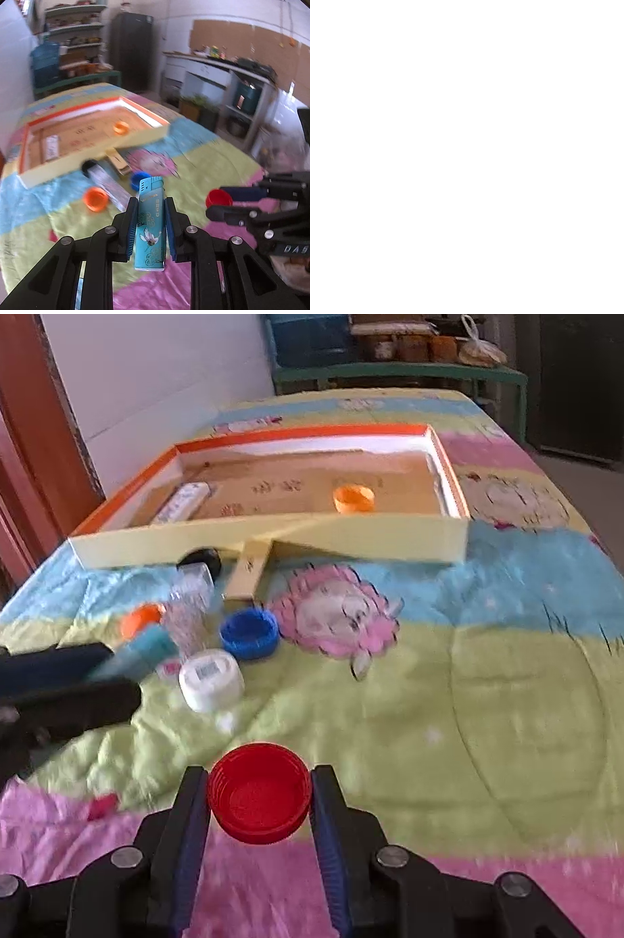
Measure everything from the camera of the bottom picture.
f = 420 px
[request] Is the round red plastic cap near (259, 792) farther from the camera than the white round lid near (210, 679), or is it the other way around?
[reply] The white round lid.
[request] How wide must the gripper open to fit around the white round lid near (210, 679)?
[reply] Roughly 30 mm.
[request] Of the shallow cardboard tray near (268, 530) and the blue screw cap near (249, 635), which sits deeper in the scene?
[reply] The shallow cardboard tray.
